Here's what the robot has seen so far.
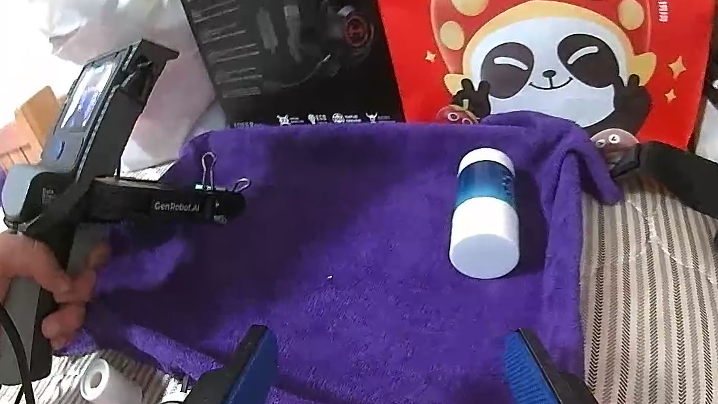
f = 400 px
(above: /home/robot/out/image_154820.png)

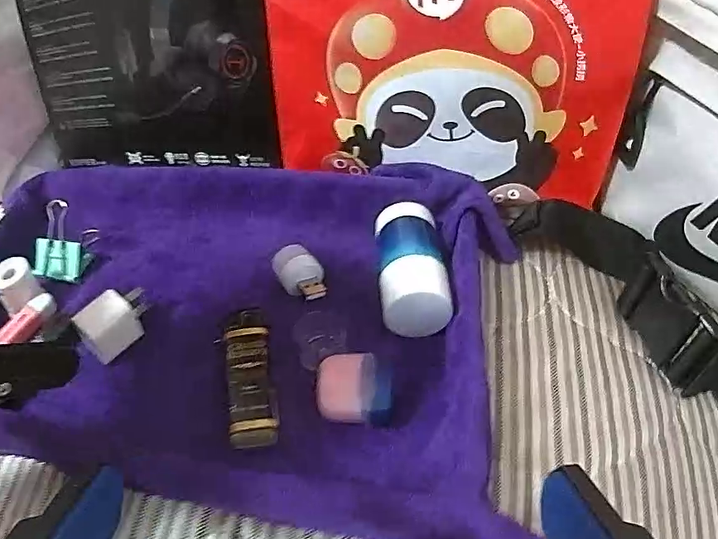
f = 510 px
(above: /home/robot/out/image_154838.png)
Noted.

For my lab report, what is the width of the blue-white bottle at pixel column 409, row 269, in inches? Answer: About 1.4 inches.
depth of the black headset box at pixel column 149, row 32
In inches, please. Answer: About 11.7 inches.
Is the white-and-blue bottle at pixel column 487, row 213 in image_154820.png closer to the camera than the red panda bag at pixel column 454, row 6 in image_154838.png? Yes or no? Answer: Yes.
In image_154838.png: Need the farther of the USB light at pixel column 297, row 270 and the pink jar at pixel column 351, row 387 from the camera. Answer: The USB light.
